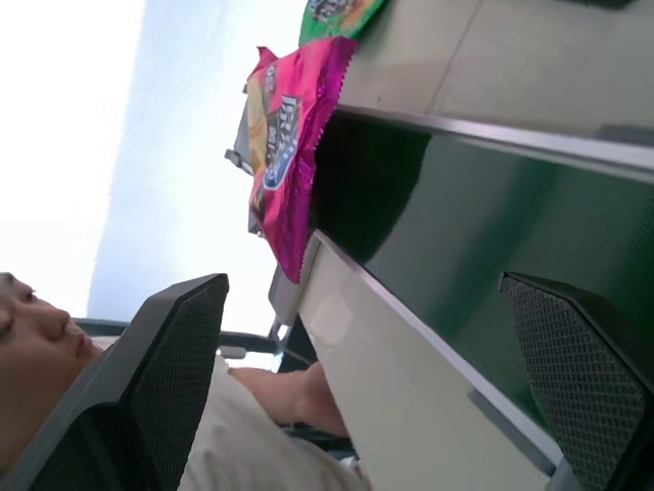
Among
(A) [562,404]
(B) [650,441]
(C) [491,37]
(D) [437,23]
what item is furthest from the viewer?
(D) [437,23]

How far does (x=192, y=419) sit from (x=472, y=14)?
33.0cm

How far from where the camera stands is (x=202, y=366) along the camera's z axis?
0.085 m

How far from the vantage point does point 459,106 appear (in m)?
0.291

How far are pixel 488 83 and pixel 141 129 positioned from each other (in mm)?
719

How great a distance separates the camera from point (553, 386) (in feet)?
0.267

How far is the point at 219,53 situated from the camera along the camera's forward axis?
0.769m

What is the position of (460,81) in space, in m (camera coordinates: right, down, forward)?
(0.099, -0.124, 0.295)

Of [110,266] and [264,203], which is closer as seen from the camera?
[264,203]

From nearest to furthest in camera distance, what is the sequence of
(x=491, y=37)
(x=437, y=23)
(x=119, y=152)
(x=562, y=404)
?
(x=562, y=404) < (x=491, y=37) < (x=437, y=23) < (x=119, y=152)

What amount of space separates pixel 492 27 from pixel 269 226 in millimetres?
207

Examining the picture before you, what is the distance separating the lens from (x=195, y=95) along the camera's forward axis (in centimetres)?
79.3

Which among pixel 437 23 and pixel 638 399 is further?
pixel 437 23

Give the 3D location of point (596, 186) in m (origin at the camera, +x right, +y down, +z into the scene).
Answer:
(0.084, -0.019, 0.124)

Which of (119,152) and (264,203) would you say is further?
(119,152)

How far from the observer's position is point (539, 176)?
0.468 ft

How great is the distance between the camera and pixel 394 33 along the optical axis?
0.385 m

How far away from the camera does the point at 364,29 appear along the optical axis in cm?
43.8

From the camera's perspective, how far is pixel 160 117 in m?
0.793

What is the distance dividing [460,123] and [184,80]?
72.7cm

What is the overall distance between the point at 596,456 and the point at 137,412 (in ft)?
0.247

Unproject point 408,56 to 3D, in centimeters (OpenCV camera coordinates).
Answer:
(7.4, -17.3, 36.0)
